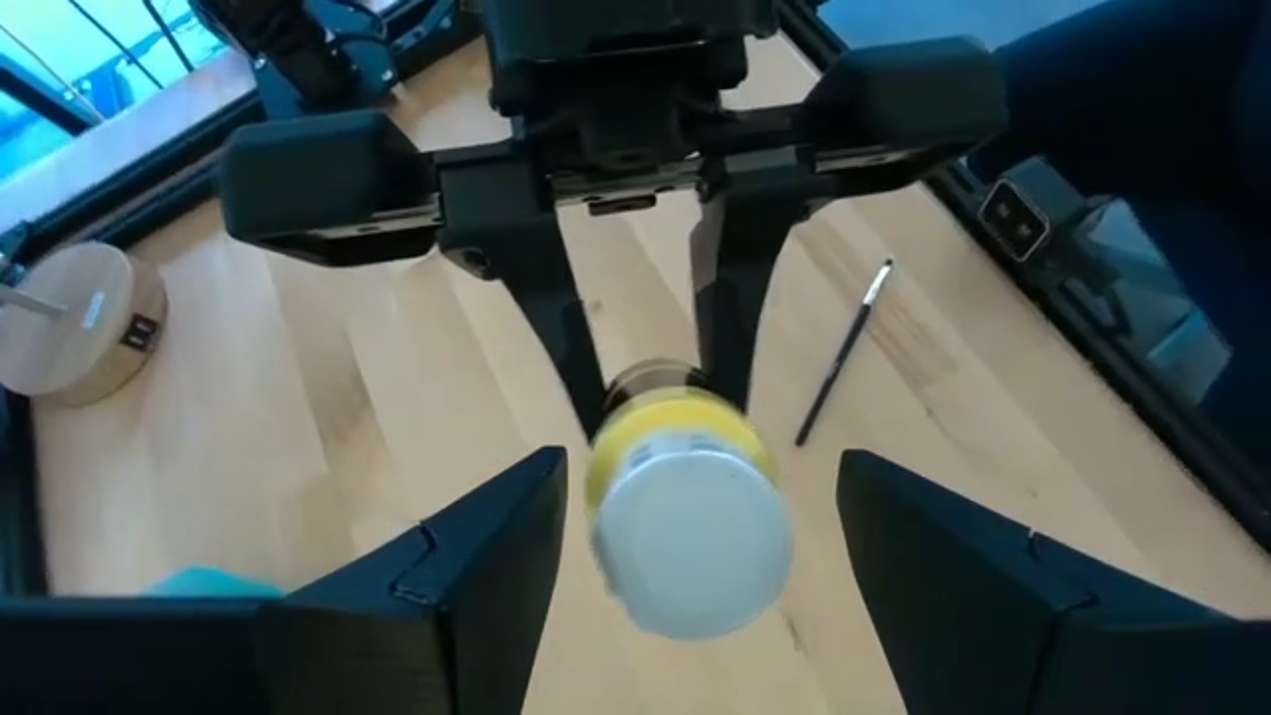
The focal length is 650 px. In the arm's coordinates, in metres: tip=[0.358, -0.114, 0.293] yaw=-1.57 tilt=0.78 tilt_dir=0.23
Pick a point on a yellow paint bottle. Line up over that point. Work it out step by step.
Yellow paint bottle: at (686, 509)
Going straight down, the gripper lands at: (700, 475)
Error right in the picture ≈ 0.001 m
Error up in the picture ≈ -0.010 m
Picture right, in the arm's axes = (cos(yaw), sin(yaw)) = (cos(-1.57), sin(-1.57)) = (0.001, -1.000)
Picture up, in the arm's axes = (-sin(yaw), cos(yaw)) = (1.000, 0.001)
Move = error right × picture right + error up × picture up = 0.001 × (0.001, -1.000) + (-0.010) × (1.000, 0.001) = (-0.010, -0.001) m
New position = tip + move = (0.358, -0.114) + (-0.010, -0.001) = (0.348, -0.115) m
Distance to move = √((-0.010)² + (-0.001)²) = 0.010 m
Lined up before the move (within 0.02 m)? 0.010 < 0.02, so yes
